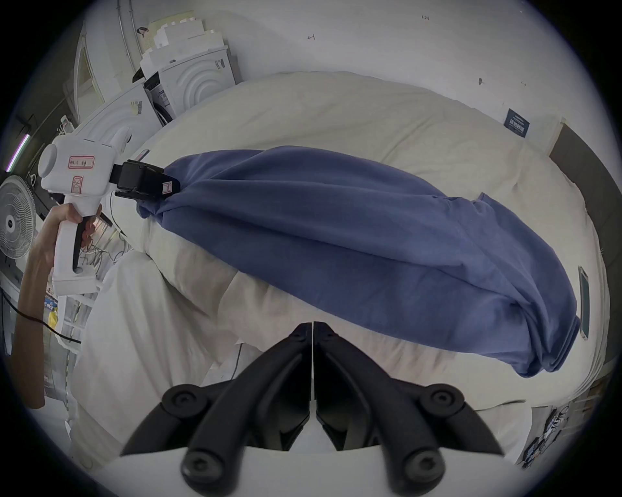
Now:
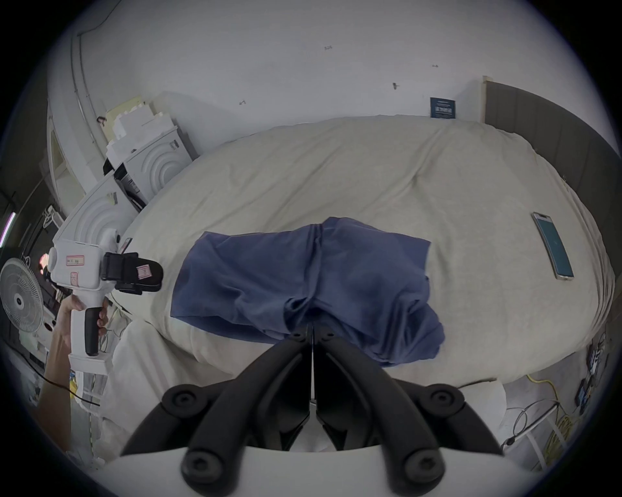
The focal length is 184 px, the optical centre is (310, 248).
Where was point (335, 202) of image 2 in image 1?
[450, 170]
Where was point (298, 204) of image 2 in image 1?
[407, 154]
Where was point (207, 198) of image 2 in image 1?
[264, 113]
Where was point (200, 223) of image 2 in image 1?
[255, 136]
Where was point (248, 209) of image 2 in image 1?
[335, 136]
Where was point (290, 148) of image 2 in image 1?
[372, 93]
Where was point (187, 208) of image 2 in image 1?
[233, 121]
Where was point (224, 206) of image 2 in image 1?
[293, 125]
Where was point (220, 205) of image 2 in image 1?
[286, 122]
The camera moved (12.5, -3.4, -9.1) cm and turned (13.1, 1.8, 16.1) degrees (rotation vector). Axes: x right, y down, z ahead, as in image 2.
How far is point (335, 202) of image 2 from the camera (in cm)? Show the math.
Same point in image 1: (450, 170)
Lens distortion: too large to triangulate
Estimated depth ~ 33.4 cm
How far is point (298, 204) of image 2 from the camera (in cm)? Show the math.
Same point in image 1: (407, 154)
Lens distortion: too large to triangulate
Estimated depth ~ 35.4 cm
